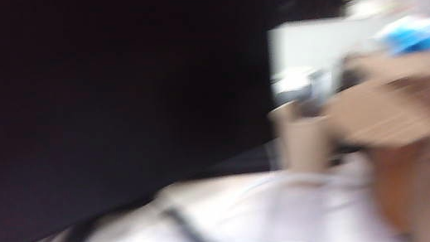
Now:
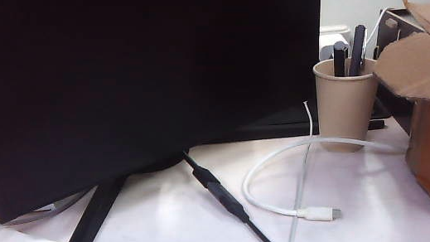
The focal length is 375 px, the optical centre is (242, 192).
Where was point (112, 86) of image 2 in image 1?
[83, 131]
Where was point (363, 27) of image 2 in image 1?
[321, 73]
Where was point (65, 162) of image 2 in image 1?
[35, 206]
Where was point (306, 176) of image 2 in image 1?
[273, 212]
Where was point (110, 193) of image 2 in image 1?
[80, 235]
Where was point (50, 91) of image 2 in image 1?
[20, 138]
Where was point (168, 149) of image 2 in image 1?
[139, 190]
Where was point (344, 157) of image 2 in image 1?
[310, 193]
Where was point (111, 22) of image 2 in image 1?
[82, 72]
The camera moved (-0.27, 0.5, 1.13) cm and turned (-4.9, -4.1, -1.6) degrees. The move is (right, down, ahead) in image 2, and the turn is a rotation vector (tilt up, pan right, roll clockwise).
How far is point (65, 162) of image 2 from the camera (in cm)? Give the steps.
Match in image 1: (35, 206)
Lens distortion: small
Without the rotation = (35, 206) rotated by (4.9, 4.1, 1.6) degrees = (69, 169)
Disparity in y = 169 − 162 = 7 px, too small to triangulate
Depth by eye ≈ 32.0 cm
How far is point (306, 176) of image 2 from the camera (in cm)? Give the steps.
Match in image 1: (273, 212)
Lens distortion: small
Without the rotation = (273, 212) rotated by (4.9, 4.1, 1.6) degrees = (300, 181)
Disparity in x = 300 − 306 = -6 px, too small to triangulate
Depth by eye ≈ 41.1 cm
